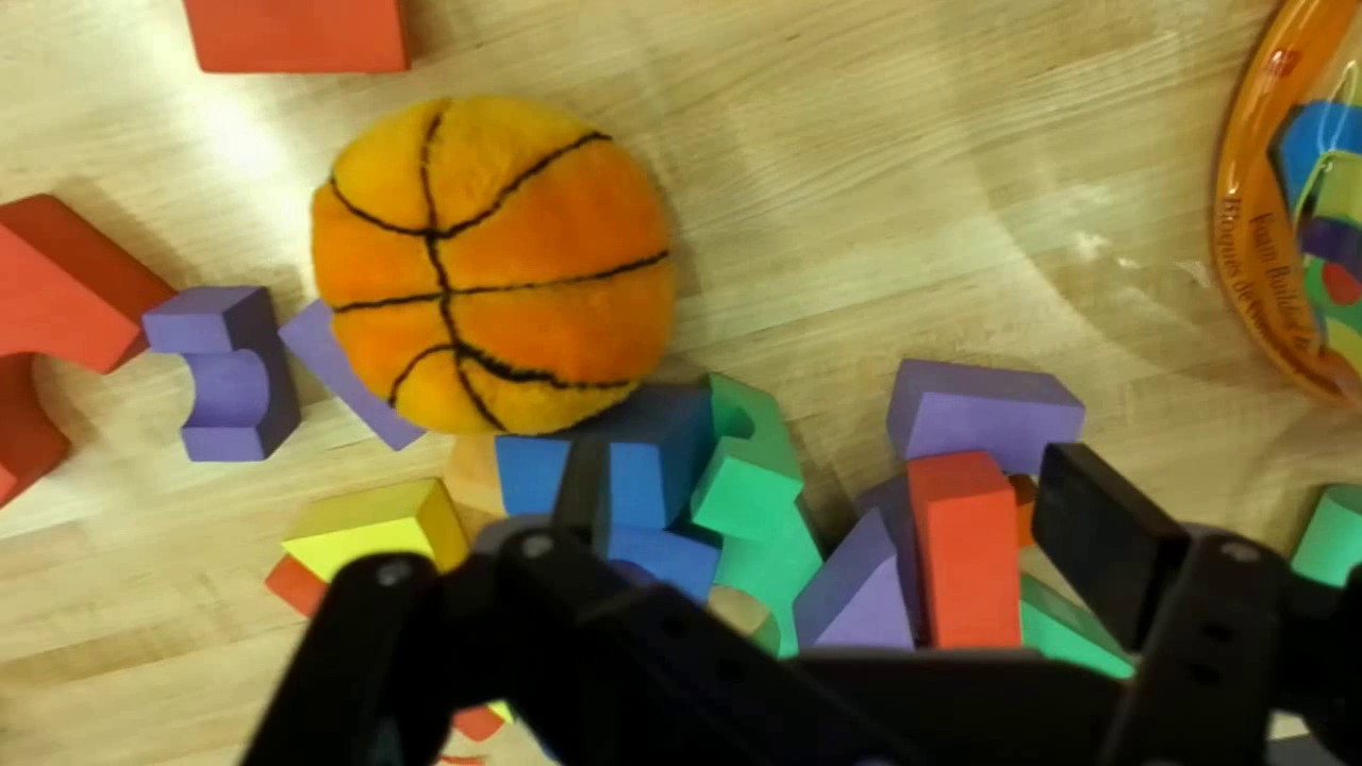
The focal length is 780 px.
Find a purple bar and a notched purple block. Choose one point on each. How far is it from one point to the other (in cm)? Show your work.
Purple bar: pixel (984, 420), depth ≈ 35.6 cm
Notched purple block: pixel (239, 383), depth ≈ 36.6 cm
Difference across the image ≈ 34.6 cm
Depth difference = 36.6 − 35.6 = 1.0 cm
Distance = √(difference across the image² + depth difference²) = √(34.6² + 1.0²) = 34.6 cm
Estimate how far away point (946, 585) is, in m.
0.344
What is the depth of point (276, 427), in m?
0.377
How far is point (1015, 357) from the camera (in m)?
0.384
